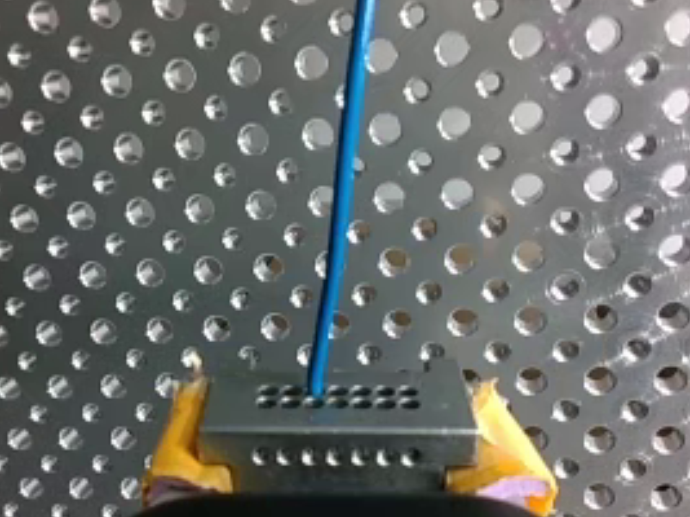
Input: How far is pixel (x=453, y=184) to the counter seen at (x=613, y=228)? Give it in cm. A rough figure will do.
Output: roughly 5cm
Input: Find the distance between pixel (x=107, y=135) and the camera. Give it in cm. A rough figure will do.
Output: roughly 24cm
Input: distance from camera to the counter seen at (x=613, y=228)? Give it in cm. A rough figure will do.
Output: roughly 23cm
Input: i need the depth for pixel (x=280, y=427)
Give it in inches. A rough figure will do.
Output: roughly 4in
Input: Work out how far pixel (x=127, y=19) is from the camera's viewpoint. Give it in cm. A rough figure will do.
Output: roughly 23cm
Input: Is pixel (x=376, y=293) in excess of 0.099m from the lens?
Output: yes
